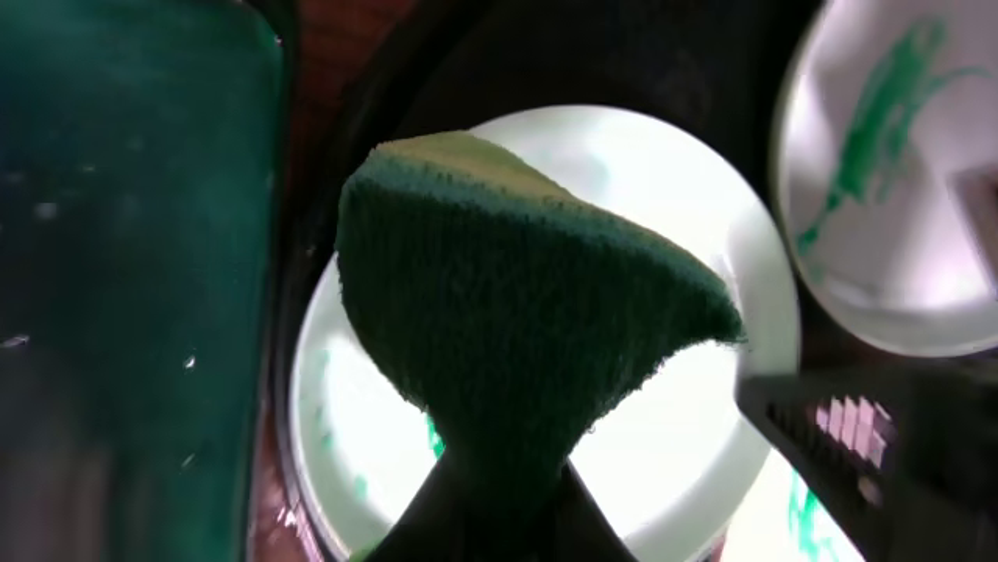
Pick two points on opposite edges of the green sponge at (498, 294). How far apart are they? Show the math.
Real span ≈ 3.9 cm
Edge pixels: (395, 383), (598, 209)
Apparent span = sqrt((598 - 395)^2 + (383 - 209)^2) = 267 px
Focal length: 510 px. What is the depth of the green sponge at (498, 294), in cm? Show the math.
Depth = focal length * real span / apparent span = 510 * 3.9 / 267 = 7.4 cm
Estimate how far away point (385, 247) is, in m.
0.073
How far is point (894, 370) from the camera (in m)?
0.145
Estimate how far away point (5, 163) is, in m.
0.140
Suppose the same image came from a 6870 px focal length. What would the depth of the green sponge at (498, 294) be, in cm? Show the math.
Depth = focal length * real span / apparent span = 6870 * 3.9 / 267 = 100.3 cm
